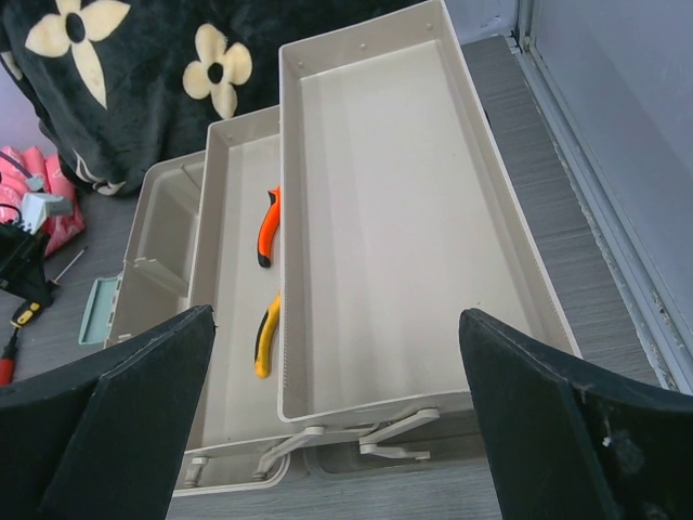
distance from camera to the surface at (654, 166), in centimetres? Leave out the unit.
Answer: 45.9
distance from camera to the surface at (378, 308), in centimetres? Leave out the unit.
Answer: 31.0
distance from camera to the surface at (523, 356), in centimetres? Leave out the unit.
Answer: 9.8
